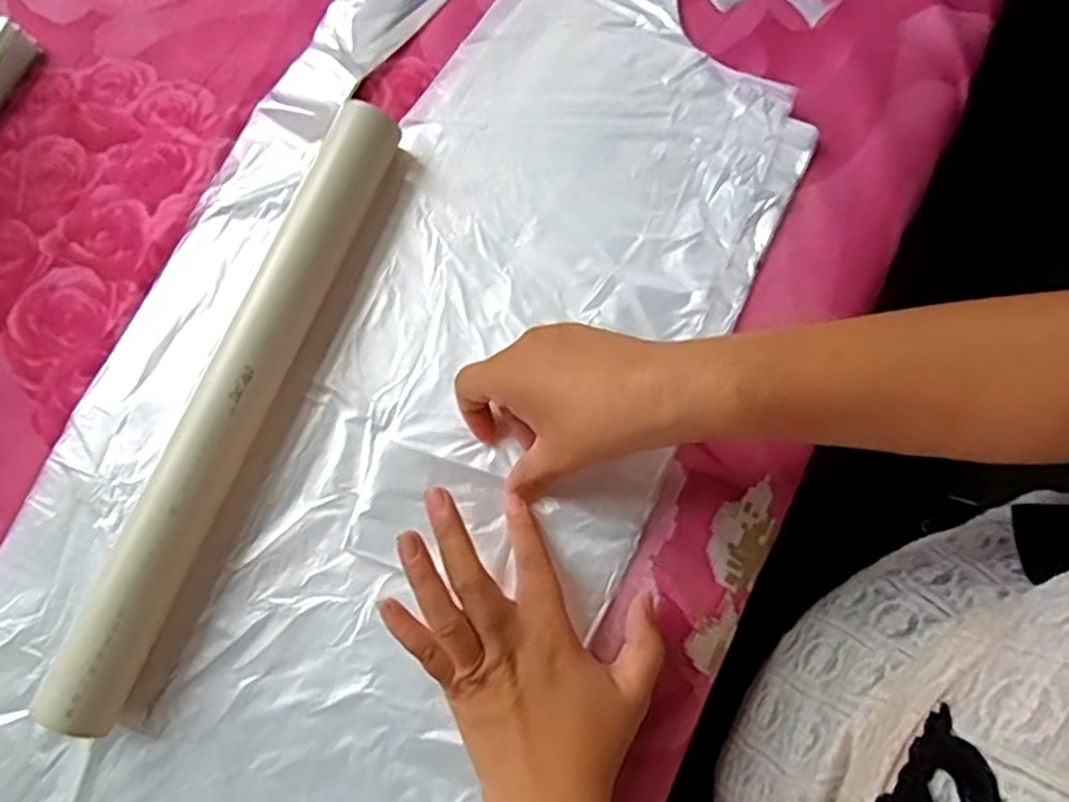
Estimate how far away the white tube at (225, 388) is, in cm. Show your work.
Edges: (378, 109), (64, 738)
Physical span ~ 38.2 cm
Span in pixels = sqrt((378 - 64)**2 + (738 - 109)**2) = 703 px
Focal length ~ 740 px
Depth = focal length * physical span / span in pixels = 740 * 38.2 / 703 = 40.2 cm
